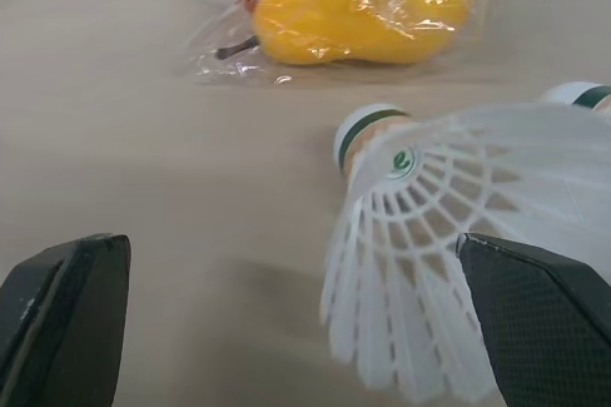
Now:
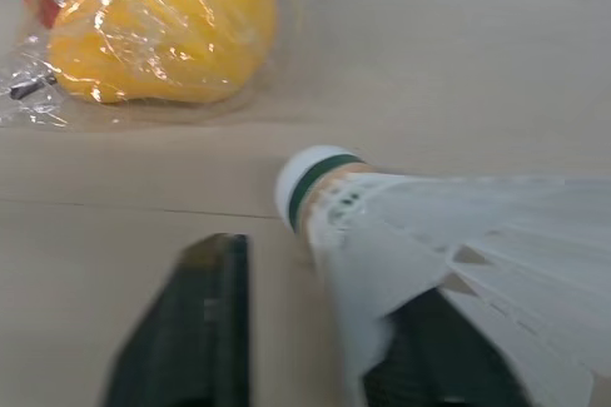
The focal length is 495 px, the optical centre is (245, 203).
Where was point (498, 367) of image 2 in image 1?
on the gripper
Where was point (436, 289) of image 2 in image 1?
on the gripper
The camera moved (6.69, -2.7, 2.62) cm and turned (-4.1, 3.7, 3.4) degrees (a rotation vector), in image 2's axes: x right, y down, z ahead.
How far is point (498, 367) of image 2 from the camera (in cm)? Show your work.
Same point in image 1: it moves with the camera, so can't triangulate
Depth by eye ≈ 6.2 cm
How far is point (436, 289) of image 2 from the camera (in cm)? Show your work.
Same point in image 1: it moves with the camera, so can't triangulate
Depth by eye ≈ 7.0 cm
